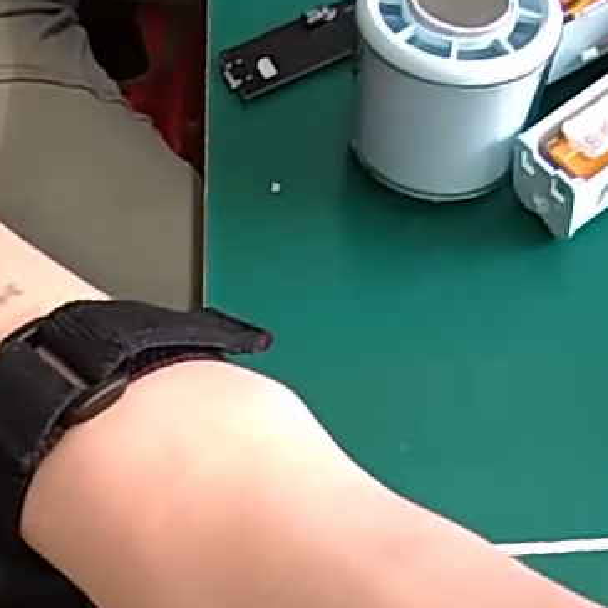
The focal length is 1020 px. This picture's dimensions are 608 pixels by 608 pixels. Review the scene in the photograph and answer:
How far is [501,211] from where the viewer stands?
0.327 m

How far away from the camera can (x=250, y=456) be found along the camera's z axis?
19.1 centimetres

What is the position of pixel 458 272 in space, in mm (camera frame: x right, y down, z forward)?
(48, -10, 315)

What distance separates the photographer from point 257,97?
35.2cm

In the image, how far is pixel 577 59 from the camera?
0.326 meters

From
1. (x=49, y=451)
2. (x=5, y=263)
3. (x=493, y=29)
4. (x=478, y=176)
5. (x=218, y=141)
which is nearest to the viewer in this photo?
(x=49, y=451)

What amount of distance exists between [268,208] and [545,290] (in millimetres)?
92

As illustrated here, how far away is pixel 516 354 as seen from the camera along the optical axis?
11.78 inches

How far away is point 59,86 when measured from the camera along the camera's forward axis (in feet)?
1.892

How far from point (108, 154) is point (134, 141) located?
18 millimetres

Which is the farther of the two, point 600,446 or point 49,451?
point 600,446

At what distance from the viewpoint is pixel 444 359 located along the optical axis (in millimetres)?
303

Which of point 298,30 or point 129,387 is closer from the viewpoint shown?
point 129,387

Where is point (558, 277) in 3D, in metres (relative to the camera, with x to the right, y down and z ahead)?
(0.078, -0.008, 0.310)

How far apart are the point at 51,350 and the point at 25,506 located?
3.1 centimetres

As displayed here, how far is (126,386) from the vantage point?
0.656ft

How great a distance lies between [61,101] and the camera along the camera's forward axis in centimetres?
58.1

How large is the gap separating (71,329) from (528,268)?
0.159 meters

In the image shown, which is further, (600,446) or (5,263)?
(600,446)

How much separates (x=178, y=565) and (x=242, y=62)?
22.1 centimetres

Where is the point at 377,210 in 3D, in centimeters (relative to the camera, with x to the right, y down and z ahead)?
(2.4, -3.0, 32.9)

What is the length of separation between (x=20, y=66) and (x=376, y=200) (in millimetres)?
321

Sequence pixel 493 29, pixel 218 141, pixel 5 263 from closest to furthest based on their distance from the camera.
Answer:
pixel 5 263
pixel 493 29
pixel 218 141
